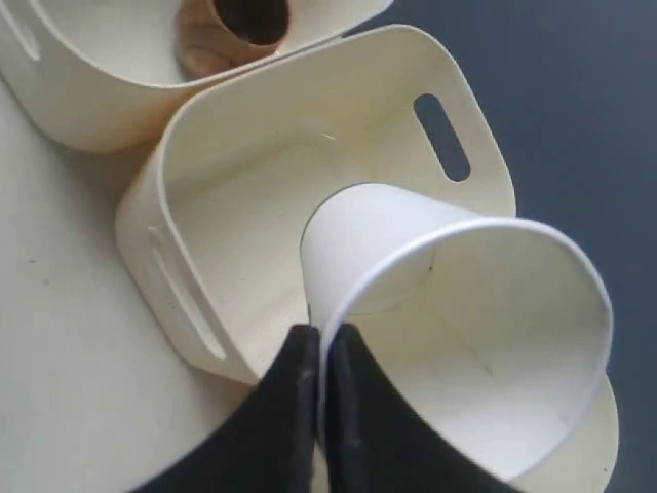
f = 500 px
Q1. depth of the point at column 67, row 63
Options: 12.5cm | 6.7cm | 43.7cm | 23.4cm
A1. 23.4cm

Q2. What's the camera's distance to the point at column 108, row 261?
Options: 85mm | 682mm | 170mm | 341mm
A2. 341mm

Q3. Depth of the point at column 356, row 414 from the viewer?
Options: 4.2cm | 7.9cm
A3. 7.9cm

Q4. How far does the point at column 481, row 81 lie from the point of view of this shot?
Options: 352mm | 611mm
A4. 611mm

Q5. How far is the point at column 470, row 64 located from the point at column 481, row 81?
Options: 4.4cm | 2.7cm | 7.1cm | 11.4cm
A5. 2.7cm

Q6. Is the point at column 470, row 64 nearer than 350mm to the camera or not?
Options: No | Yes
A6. No

